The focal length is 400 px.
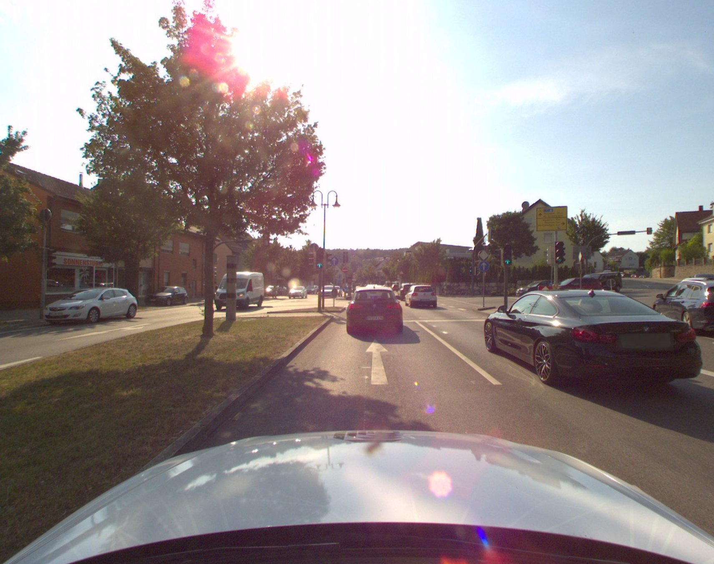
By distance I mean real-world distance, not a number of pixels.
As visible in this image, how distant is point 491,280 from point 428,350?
42.2m

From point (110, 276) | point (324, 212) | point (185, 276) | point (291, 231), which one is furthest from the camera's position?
point (185, 276)

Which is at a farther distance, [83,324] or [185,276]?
[185,276]

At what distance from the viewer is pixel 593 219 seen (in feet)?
170

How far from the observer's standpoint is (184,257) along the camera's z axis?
140 ft

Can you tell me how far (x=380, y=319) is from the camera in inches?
465

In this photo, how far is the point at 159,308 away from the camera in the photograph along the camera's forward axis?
1128 inches

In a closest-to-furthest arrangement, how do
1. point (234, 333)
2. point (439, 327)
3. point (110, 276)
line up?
point (234, 333) → point (439, 327) → point (110, 276)

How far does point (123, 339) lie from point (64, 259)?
20252 millimetres

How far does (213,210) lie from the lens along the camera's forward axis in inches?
419

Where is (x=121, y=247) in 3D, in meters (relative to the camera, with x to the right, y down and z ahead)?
(-14.36, -2.06, 24.75)

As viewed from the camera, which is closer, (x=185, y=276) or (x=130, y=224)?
(x=130, y=224)

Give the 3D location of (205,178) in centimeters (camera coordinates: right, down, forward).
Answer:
(-304, -206, 814)

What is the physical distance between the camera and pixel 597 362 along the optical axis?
4941 mm

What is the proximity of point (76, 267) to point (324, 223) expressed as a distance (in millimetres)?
17861

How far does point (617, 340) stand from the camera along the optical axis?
499 cm

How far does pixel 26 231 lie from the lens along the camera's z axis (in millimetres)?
17387

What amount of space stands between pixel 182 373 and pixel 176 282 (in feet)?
123

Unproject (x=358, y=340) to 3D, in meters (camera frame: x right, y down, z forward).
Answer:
(0.04, 1.57, 11.01)

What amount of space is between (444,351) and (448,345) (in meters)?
0.80

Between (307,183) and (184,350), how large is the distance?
4666 millimetres

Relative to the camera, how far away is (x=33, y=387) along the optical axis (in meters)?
5.97

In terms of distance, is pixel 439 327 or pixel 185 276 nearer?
pixel 439 327
